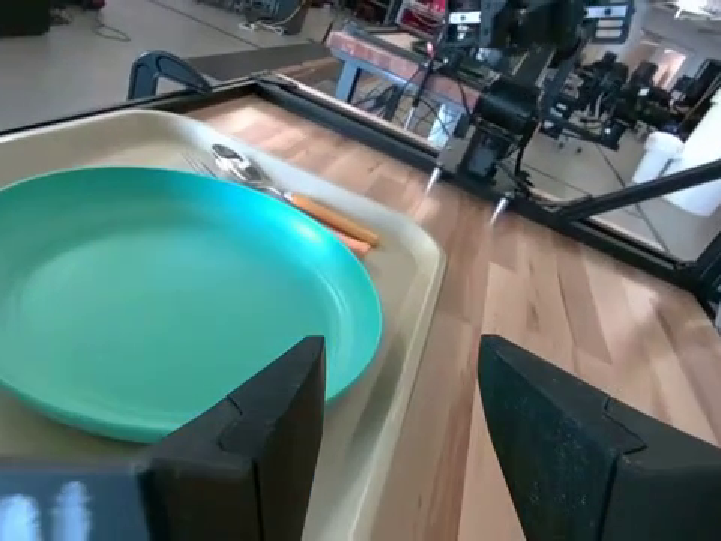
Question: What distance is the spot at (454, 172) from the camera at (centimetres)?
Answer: ~73 cm

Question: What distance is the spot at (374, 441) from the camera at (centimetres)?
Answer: ~26 cm

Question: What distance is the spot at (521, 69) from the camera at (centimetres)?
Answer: ~68 cm

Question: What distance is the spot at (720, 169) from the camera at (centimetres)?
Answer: ~65 cm

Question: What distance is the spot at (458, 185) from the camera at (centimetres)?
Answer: ~74 cm

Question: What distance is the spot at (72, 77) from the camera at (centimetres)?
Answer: ~277 cm

